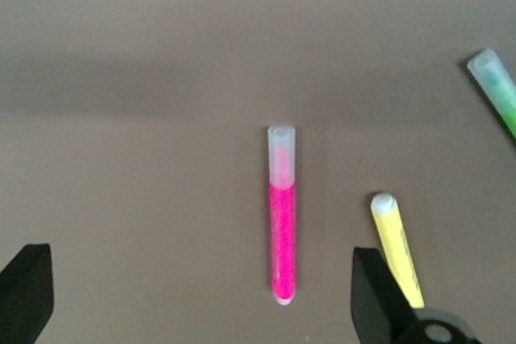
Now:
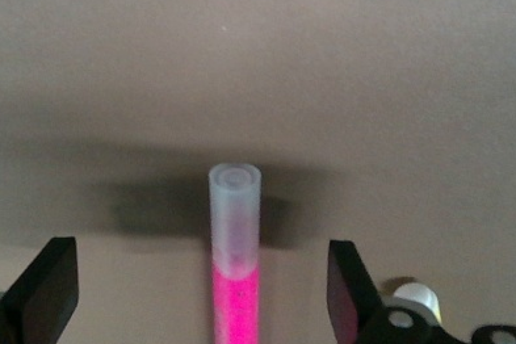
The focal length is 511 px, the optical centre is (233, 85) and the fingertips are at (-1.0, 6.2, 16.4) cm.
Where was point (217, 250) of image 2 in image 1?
[272, 172]
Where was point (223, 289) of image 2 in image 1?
[276, 196]
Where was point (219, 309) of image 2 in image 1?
[273, 208]
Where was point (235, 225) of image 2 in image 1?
[282, 157]
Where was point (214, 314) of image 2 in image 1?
[269, 212]
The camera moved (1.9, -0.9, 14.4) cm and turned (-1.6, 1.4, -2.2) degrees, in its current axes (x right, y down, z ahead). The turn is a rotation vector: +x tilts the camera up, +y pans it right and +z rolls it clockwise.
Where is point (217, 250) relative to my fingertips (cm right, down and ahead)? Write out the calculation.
Match in image 1: (272, 172)
Lens distortion: small
Corrected for the turn = (272, 172) rotated by (1.6, -1.4, 2.2) degrees = (256, 158)
Parallax in y = 158 - 250 = -92 px
Pixels from centre = 158 - 85 = 73 px
Depth = (focal length * move down - pixels from centre * move ahead) / parallax = (511 * (-0.9) - 73 * 14.4) / (-92) = (-459.9 - 1051.2) / (-92) = -1511.1 / (-92) = 16.4 cm
Right of the camera = (x - centre x) * depth / focal length = (217 - 233) * 16.4 / 511 = -0.5 cm
Down from the camera = (y - centre y) * depth / focal length = (250 - 85) * 16.4 / 511 = 5.3 cm
Offset = (right, down, depth) - fingertips = (-0.5, 5.3, 16.4) - (-1.0, 6.2, 16.4) = (0.5, -0.9, 0.0) cm
Between the fingers? yes
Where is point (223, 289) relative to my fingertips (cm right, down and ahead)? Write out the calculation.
Match in image 1: (276, 196)
Lens distortion: small
Corrected for the turn = (276, 196) rotated by (1.6, -1.4, 2.2) degrees = (259, 182)
Parallax in y = 182 - 289 = -107 px
Pixels from centre = 182 - 85 = 97 px
Depth = (focal length * move down - pixels from centre * move ahead) / parallax = (511 * (-0.9) - 97 * 14.4) / (-107) = (-459.9 - 1396.8) / (-107) = -1856.7 / (-107) = 17.4 cm
Right of the camera = (x - centre x) * depth / focal length = (223 - 233) * 17.4 / 511 = -0.3 cm
Down from the camera = (y - centre y) * depth / focal length = (289 - 85) * 17.4 / 511 = 6.9 cm
Offset = (right, down, depth) - fingertips = (-0.3, 6.9, 17.4) - (-1.0, 6.2, 16.4) = (0.7, 0.7, 1.0) cm
Between the fingers? maybe
